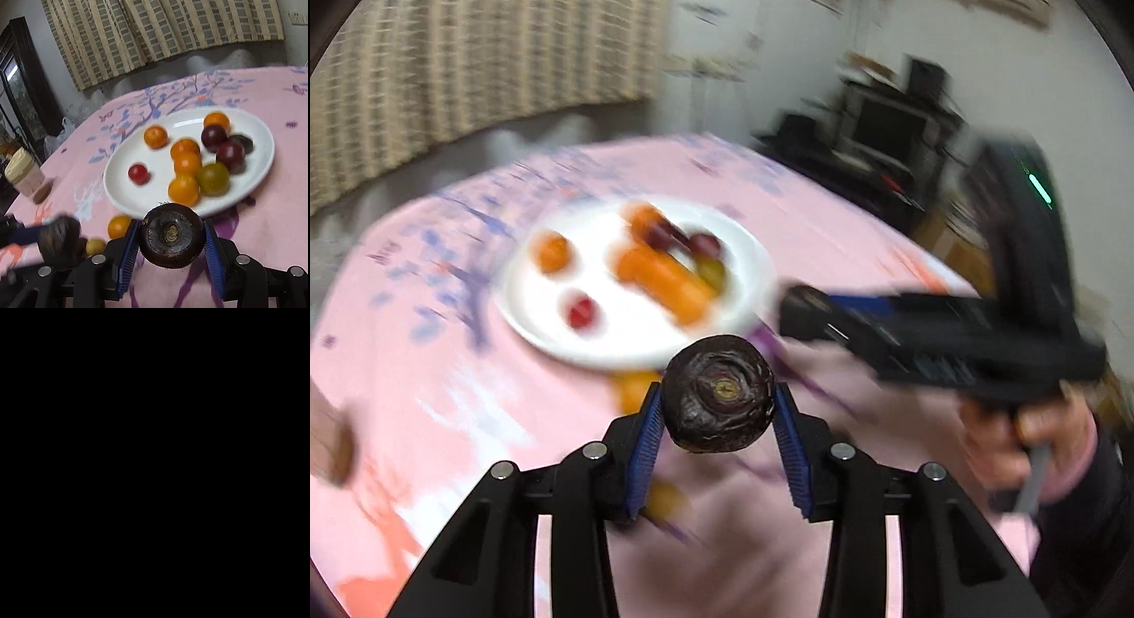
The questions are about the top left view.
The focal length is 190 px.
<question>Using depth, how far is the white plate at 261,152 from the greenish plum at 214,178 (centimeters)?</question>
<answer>Around 9.1 cm.</answer>
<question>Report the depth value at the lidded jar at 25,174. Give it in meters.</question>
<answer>Around 0.343 m.</answer>
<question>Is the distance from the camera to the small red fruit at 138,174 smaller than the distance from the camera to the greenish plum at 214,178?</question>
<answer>No.</answer>
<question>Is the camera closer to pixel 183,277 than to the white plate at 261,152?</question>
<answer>Yes.</answer>
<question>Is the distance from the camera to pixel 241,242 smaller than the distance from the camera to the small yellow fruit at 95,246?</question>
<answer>Yes.</answer>
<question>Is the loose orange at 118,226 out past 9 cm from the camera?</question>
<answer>Yes.</answer>
